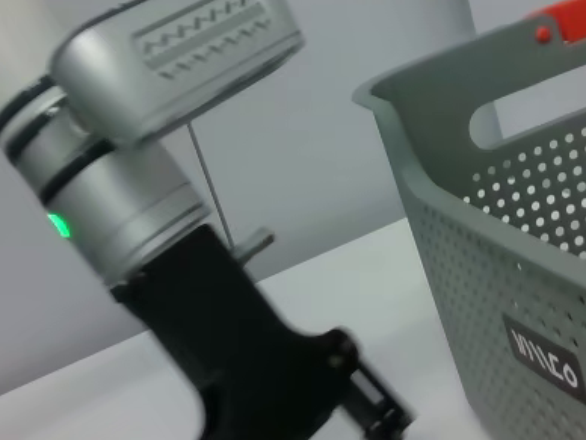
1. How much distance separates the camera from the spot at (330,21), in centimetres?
79.4 cm
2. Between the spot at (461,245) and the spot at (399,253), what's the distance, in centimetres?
35.8 cm
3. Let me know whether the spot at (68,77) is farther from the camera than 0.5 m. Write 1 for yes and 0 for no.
0
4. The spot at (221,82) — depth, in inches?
14.2 in
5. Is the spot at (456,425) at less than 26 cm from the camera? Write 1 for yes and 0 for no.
0
